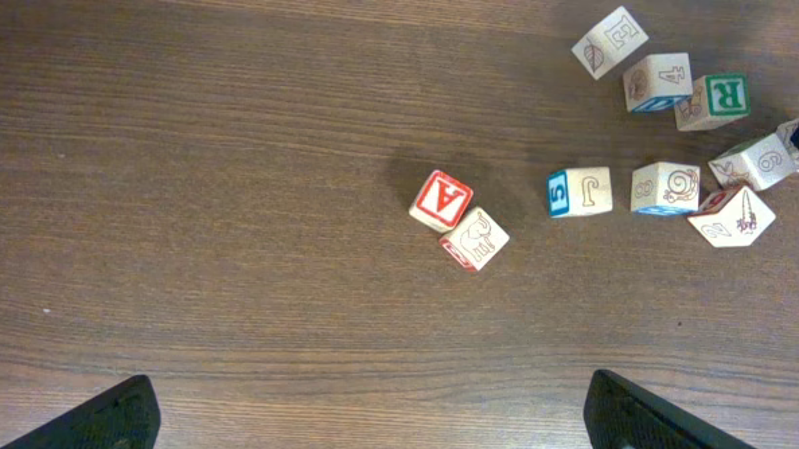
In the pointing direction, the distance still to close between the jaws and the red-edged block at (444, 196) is 200mm.
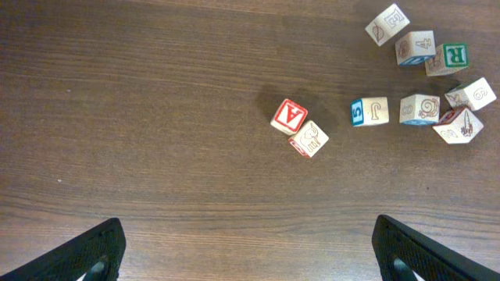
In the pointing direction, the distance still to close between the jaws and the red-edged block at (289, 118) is 198mm.
